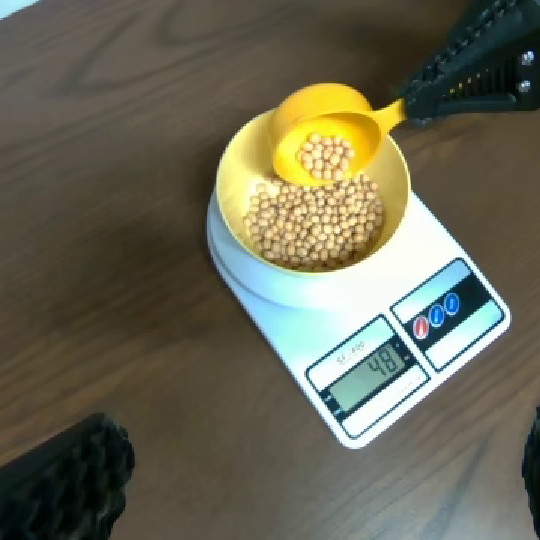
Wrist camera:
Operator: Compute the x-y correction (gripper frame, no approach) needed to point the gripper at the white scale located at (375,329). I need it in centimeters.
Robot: right by 3.0 / down by 11.2
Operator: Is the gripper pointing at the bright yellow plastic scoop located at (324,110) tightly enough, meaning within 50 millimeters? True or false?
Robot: True.
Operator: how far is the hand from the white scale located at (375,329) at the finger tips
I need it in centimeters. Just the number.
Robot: 24.3
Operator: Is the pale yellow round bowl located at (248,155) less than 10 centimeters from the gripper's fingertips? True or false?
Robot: False.
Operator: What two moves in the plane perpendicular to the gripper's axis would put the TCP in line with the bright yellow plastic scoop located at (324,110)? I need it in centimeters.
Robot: left by 0.4 / up by 3.3
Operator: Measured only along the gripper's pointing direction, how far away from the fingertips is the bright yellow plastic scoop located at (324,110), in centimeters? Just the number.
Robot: 21.5
